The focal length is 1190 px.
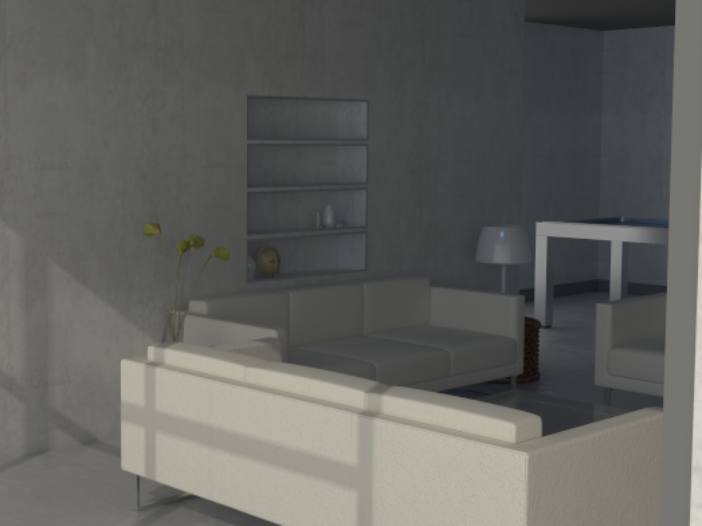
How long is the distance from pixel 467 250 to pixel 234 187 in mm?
2010

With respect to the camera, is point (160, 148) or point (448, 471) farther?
point (160, 148)

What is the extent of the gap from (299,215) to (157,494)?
2402 mm

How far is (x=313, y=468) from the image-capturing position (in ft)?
12.6

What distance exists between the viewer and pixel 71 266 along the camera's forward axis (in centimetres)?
546

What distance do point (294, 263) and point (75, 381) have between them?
5.58 feet

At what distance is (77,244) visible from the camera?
5.48 m

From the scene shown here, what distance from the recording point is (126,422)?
455 cm

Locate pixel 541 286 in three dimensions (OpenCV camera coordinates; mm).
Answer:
(1464, 179, 9362)

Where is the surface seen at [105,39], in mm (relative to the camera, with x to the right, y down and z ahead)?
(-1154, -1051, 5506)

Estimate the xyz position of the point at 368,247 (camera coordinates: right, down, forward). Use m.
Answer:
(0.10, -0.09, 6.94)

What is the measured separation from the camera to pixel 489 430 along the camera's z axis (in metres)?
3.44

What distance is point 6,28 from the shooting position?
5.12 meters

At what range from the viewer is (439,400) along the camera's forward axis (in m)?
3.62

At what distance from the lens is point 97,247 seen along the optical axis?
556 cm

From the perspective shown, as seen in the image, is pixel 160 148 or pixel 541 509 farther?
pixel 160 148

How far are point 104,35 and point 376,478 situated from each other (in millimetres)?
2803

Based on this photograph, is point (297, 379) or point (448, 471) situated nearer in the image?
point (448, 471)

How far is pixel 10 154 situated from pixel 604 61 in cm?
764

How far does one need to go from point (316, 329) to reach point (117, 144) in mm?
1497

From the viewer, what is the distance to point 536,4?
30.7 ft

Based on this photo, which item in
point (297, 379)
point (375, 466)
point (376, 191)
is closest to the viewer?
point (375, 466)

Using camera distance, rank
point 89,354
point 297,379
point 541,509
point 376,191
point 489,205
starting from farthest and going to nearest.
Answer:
1. point 489,205
2. point 376,191
3. point 89,354
4. point 297,379
5. point 541,509
